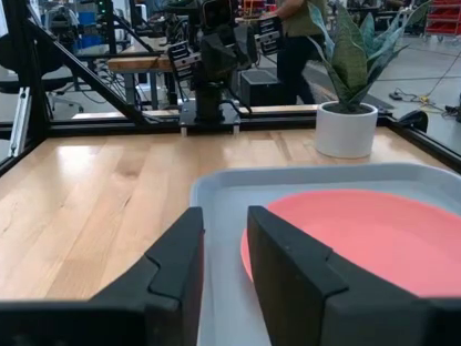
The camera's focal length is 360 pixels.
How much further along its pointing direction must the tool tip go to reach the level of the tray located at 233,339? The tray located at 233,339 is 113 millimeters ahead.
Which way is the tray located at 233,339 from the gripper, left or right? For the tray located at 233,339, it's right.
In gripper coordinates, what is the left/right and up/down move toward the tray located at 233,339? It's 16 millimeters right and 167 millimeters down in the gripper's frame.
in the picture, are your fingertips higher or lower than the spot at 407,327 In the picture, the fingertips appear higher than the spot at 407,327.
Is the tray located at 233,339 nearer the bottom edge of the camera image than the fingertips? Yes.
